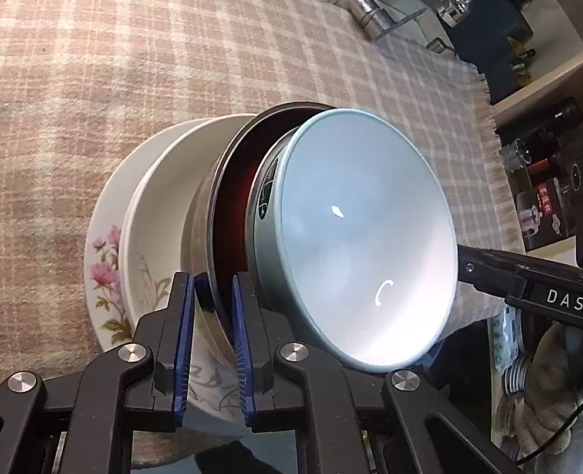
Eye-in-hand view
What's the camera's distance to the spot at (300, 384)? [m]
0.077
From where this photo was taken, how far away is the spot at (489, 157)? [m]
0.586
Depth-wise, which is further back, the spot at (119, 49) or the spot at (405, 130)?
spot at (405, 130)
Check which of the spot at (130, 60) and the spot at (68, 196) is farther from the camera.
spot at (130, 60)
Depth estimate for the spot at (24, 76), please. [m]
0.167
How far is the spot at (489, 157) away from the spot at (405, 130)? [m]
0.288
